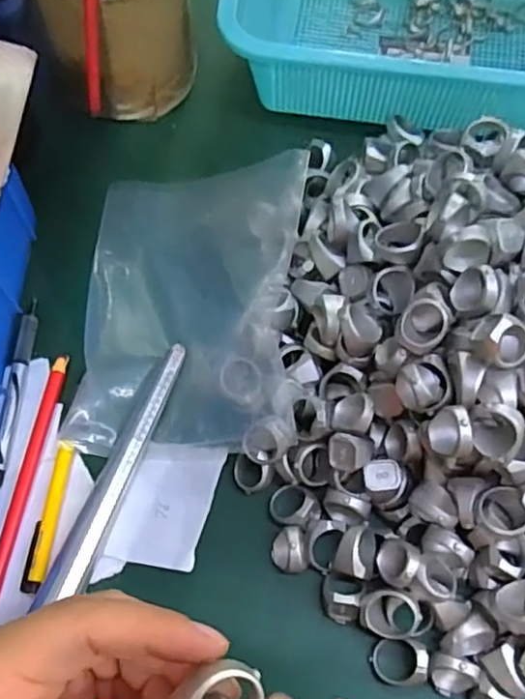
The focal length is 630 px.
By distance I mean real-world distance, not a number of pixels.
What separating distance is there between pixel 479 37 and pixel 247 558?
422 mm

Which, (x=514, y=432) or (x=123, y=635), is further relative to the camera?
(x=514, y=432)

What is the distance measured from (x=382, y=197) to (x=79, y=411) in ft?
0.709

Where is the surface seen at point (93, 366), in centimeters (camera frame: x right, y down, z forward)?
(-10.0, 1.2, 37.6)

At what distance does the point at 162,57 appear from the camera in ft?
1.490

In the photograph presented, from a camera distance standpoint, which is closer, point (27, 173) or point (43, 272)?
point (43, 272)

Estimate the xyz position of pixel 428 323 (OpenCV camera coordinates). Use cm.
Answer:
(8.2, -1.1, 32.0)

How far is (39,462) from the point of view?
0.359 meters

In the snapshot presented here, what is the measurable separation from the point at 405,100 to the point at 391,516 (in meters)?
0.285

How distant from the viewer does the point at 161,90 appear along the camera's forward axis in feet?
1.540

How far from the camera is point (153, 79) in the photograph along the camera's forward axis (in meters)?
0.461

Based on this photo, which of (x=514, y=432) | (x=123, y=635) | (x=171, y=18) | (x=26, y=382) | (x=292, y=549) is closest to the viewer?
(x=123, y=635)

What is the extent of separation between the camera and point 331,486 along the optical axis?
1.110ft

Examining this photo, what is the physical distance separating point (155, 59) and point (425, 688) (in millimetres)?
421

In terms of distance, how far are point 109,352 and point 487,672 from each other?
0.890ft

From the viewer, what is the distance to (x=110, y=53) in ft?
1.433

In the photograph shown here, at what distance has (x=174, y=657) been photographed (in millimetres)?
178

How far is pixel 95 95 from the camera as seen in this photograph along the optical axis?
432 millimetres

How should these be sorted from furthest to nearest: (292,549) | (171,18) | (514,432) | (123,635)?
1. (171,18)
2. (292,549)
3. (514,432)
4. (123,635)

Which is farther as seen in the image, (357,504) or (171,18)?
(171,18)

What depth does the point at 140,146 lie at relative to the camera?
47.6 centimetres

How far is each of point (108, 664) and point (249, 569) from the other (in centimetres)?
13.5

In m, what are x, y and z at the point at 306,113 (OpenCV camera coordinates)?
(0.031, -0.161, 0.471)
